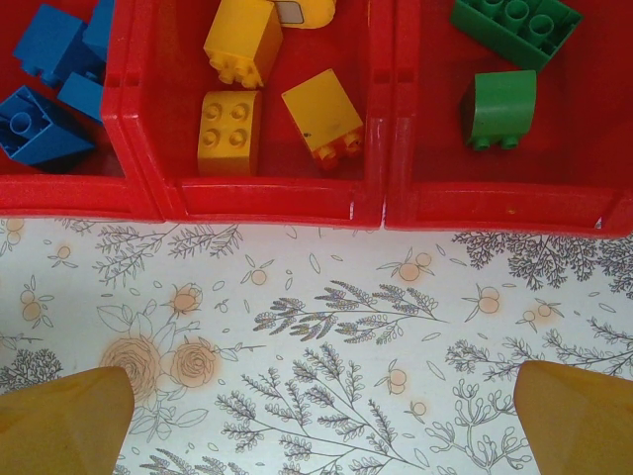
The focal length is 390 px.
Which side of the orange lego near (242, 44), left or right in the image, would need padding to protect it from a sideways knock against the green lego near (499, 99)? right
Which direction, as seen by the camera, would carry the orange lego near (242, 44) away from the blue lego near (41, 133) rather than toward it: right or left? right
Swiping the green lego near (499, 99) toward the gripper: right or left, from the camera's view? left
